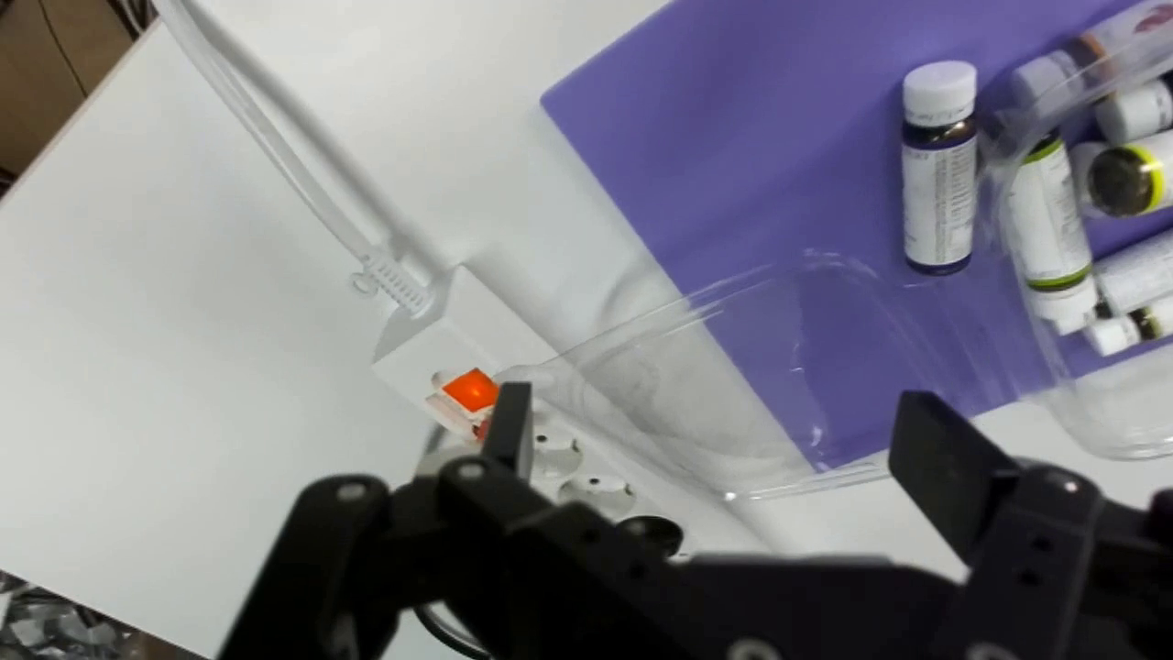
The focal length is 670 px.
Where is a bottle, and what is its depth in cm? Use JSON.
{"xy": [938, 175], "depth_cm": 25.0}
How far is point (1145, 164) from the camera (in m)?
0.229
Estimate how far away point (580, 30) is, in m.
0.237
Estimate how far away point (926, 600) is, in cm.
8.9
